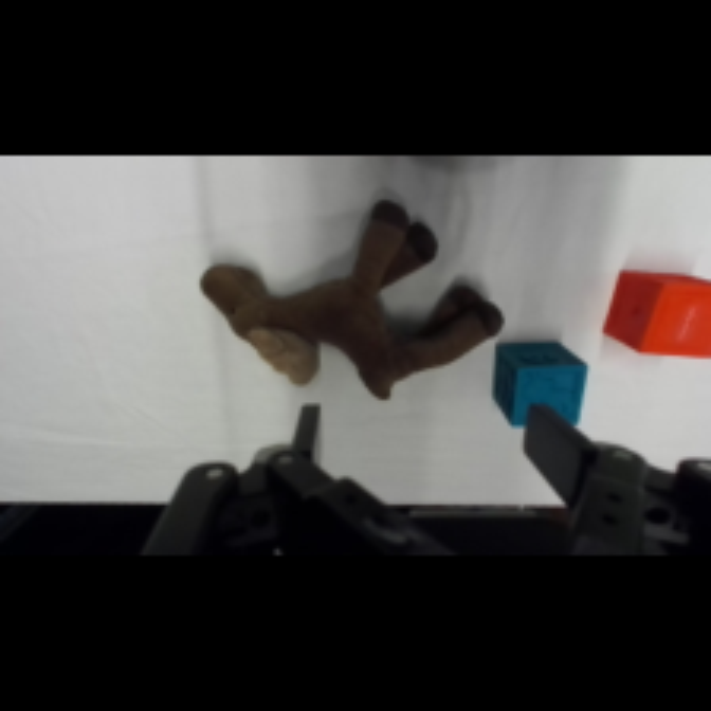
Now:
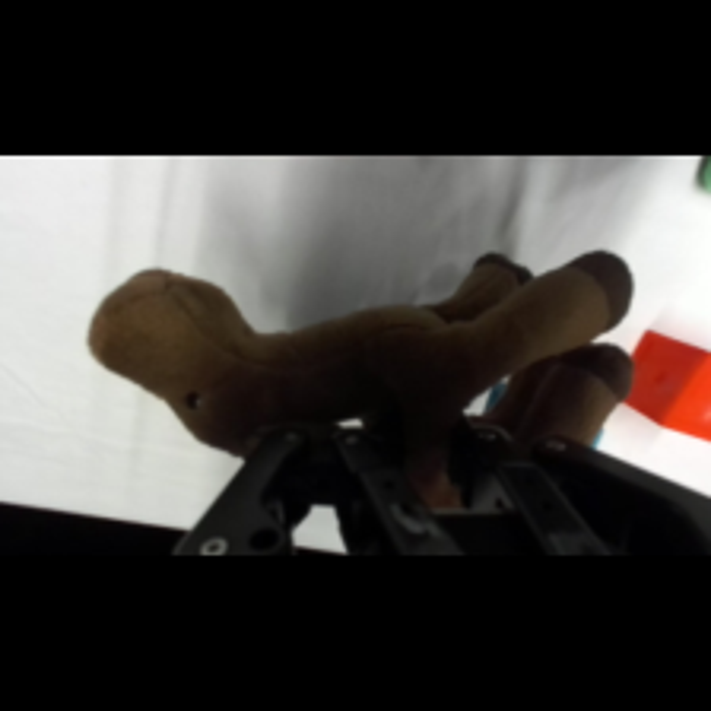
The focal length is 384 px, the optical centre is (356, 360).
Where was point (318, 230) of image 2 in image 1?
[325, 263]
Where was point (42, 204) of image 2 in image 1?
[139, 296]
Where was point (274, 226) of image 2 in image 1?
[293, 269]
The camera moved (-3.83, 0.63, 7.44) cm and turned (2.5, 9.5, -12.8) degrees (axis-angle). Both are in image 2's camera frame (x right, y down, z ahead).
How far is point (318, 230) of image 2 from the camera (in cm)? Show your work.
In image 1: (325, 263)
Lens distortion: small
With the camera's turn undone = (325, 263) rotated by (-2.5, -9.5, 12.8) degrees = (282, 267)
Shift in y = 267 − 230 = 37 px
Pixels from centre = 267 − 360 = -93 px
Depth = (focal length × move down − pixels from centre × move ahead) ÷ shift = (384 × 0.63 − (-93) × 7.44) ÷ 37 = (241.92 − (-691.92)) ÷ 37 = 933.84 ÷ 37 = 25.2 cm
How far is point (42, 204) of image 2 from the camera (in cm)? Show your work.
In image 1: (139, 296)
Lens distortion: small
With the camera's turn undone = (139, 296) rotated by (-2.5, -9.5, 12.8) degrees = (70, 248)
Shift in y = 248 − 204 = 44 px
Pixels from centre = 248 − 360 = -112 px
Depth = (focal length × move down − pixels from centre × move ahead) ÷ shift = (384 × 0.63 − (-112) × 7.44) ÷ 44 = (241.92 − (-833.28)) ÷ 44 = 1075.2 ÷ 44 = 24.4 cm
